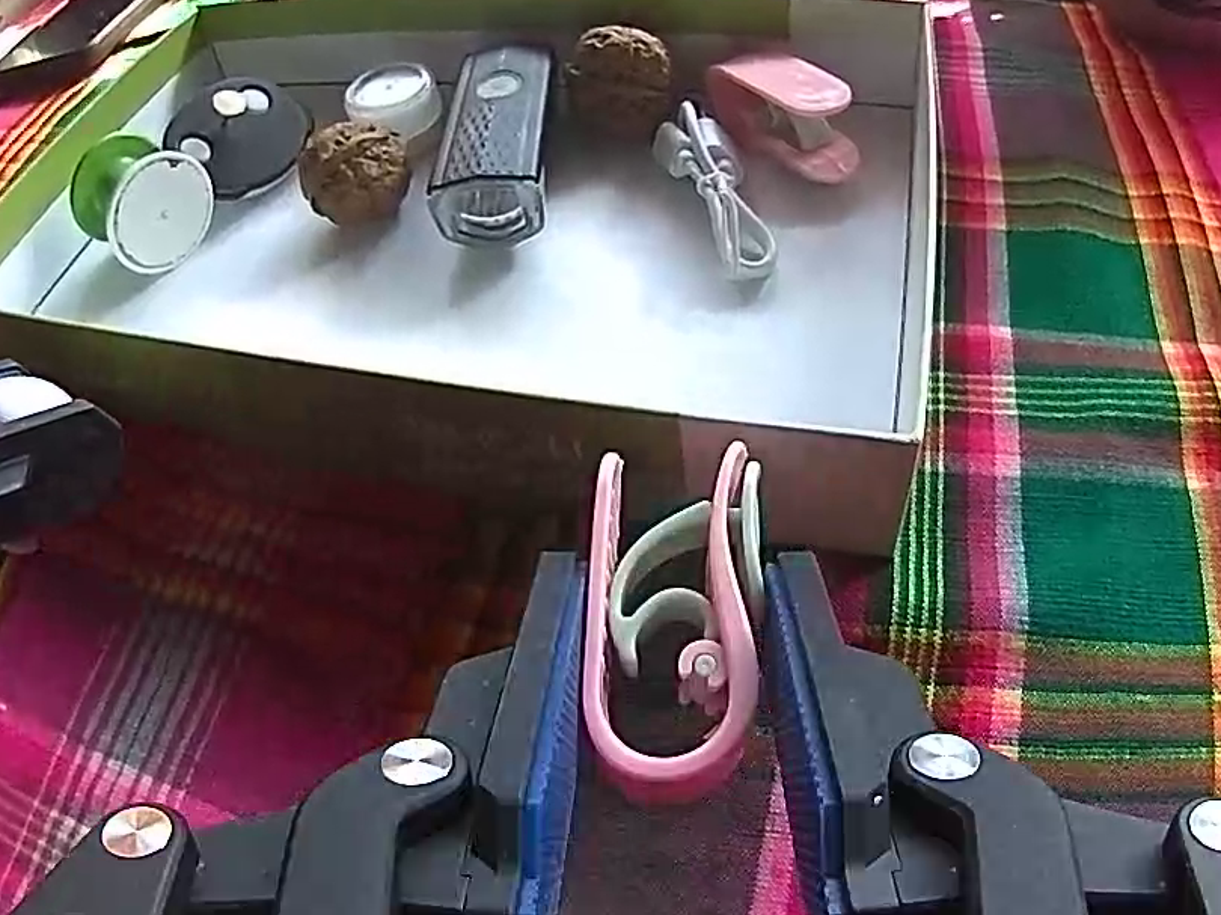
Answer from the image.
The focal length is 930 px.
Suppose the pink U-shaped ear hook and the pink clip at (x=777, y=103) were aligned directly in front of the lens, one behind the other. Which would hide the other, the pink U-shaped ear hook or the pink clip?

The pink U-shaped ear hook

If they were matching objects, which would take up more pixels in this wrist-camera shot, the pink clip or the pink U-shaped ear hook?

The pink U-shaped ear hook

